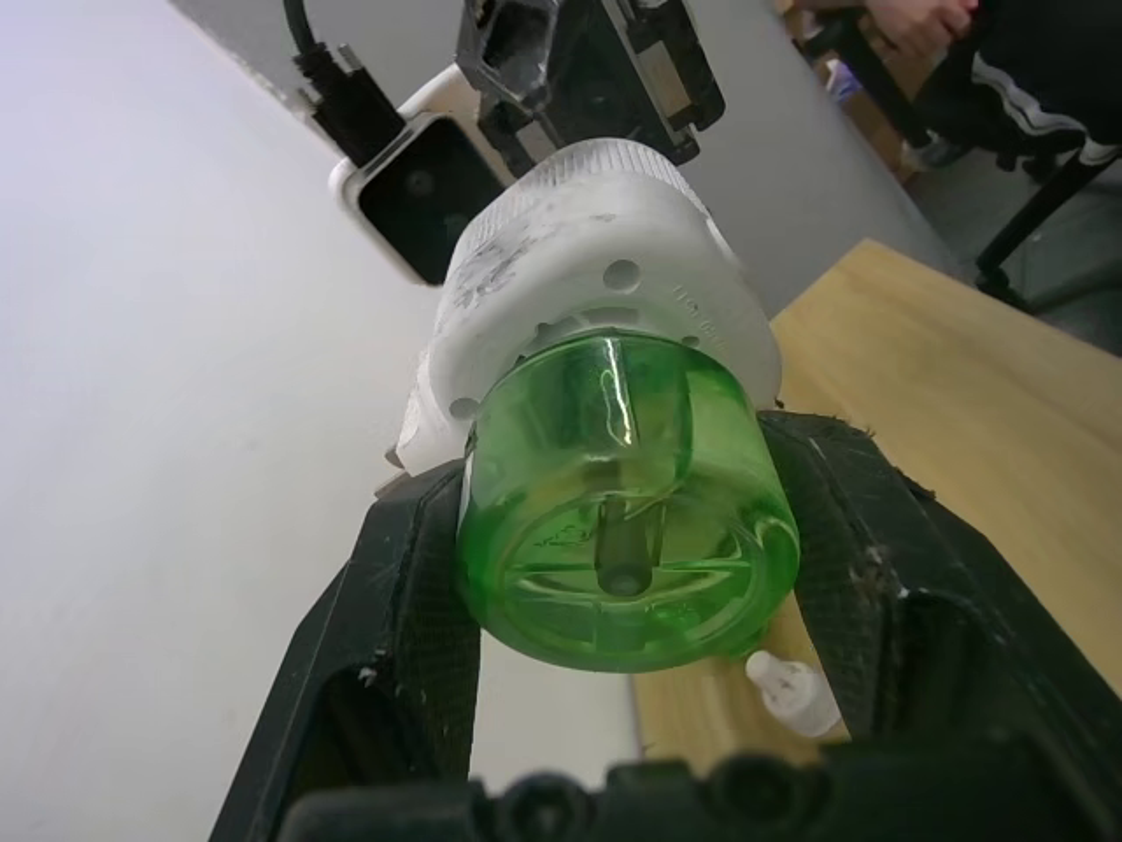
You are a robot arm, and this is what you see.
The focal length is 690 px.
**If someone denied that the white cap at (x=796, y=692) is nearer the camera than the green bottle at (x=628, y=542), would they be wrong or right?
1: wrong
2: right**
2

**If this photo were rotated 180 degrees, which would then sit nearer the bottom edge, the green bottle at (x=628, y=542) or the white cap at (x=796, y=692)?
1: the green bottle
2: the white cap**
1

